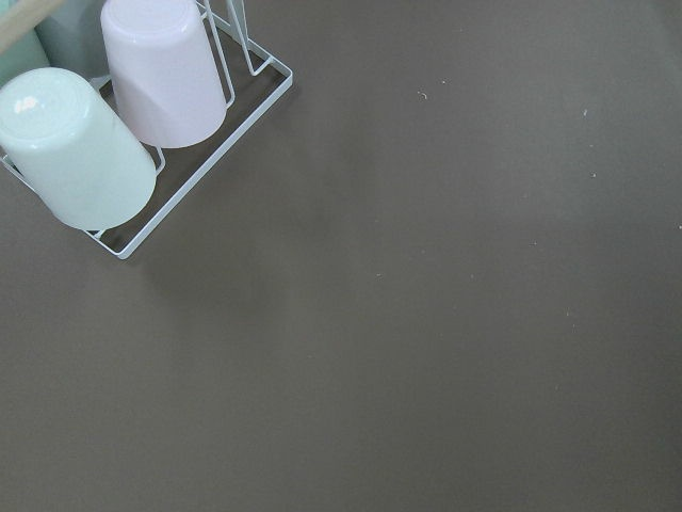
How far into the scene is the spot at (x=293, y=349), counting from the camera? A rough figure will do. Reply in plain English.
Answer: Roughly 402 millimetres from the viewpoint.
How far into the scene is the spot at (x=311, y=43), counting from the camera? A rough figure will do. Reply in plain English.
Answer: Roughly 481 millimetres from the viewpoint.
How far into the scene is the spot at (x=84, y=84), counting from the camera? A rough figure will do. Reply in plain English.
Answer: Roughly 276 millimetres from the viewpoint.
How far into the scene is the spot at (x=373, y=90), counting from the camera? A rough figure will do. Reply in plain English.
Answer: Roughly 475 millimetres from the viewpoint.
